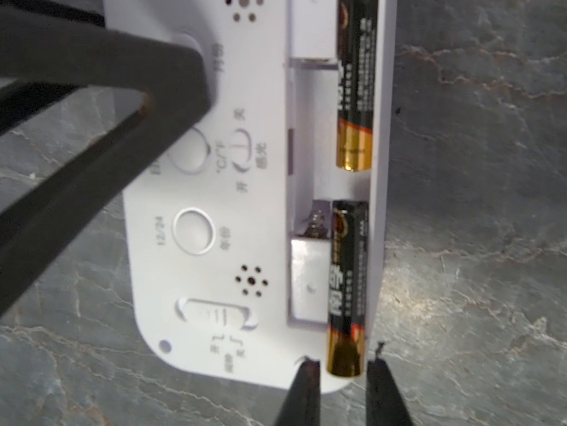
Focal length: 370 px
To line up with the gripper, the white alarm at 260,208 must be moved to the right in this image.
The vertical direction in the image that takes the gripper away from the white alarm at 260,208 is down.
